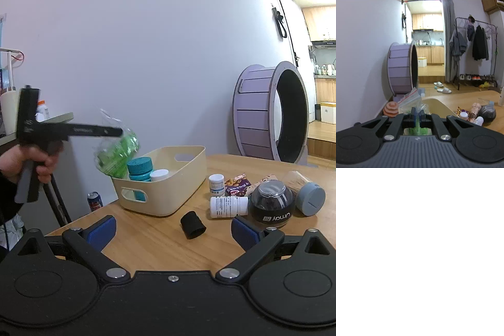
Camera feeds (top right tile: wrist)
| camera-to-spot at pixel (385, 75) distance (centimeters) | 125.0 |
| farther from viewpoint the spot at pixel (457, 22) vs the spot at pixel (342, 50) | spot at pixel (457, 22) |
| nearer of the spot at pixel (487, 121) and the spot at pixel (433, 28) | spot at pixel (487, 121) |
